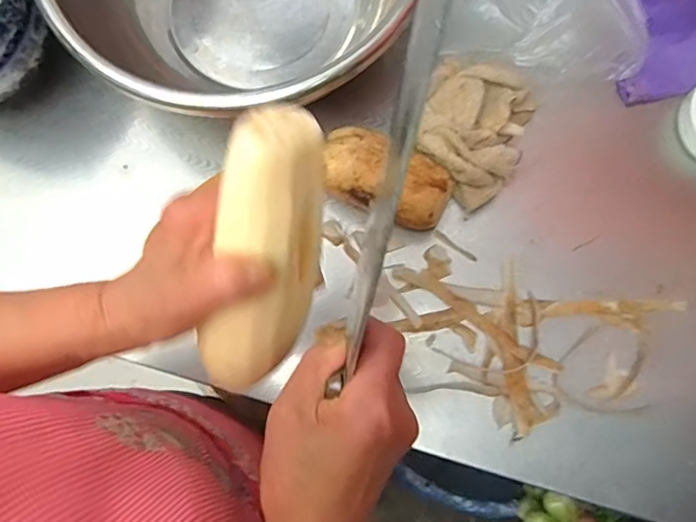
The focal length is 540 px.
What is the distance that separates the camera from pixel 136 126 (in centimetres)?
61.3

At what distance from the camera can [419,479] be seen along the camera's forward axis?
2.676 feet

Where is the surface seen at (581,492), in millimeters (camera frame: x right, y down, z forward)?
(218, 216, 491)

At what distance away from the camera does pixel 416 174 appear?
0.498 m

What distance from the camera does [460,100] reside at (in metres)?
0.530

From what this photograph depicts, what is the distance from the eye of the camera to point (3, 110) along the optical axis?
63.1cm

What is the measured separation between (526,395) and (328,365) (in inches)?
11.25

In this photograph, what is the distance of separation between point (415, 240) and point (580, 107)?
0.774ft

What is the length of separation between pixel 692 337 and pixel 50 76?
74.7cm

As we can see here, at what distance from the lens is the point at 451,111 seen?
53.2 cm

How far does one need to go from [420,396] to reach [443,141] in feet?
0.817

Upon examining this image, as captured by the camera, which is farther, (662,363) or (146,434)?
(662,363)

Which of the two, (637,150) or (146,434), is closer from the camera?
(146,434)

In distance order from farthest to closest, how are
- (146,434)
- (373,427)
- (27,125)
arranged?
(27,125) → (146,434) → (373,427)

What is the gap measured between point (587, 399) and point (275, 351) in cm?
34.0

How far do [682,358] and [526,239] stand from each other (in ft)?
0.605

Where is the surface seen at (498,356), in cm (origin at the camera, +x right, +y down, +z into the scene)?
(14.8, 9.4, 52.0)

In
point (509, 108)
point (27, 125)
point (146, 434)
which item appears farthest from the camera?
point (27, 125)

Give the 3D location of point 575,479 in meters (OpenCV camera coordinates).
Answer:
(0.212, 0.204, 0.493)

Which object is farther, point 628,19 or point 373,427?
point 628,19

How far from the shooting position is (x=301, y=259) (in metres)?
0.303

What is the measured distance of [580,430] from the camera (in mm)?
508

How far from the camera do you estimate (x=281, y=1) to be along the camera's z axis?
61.3cm
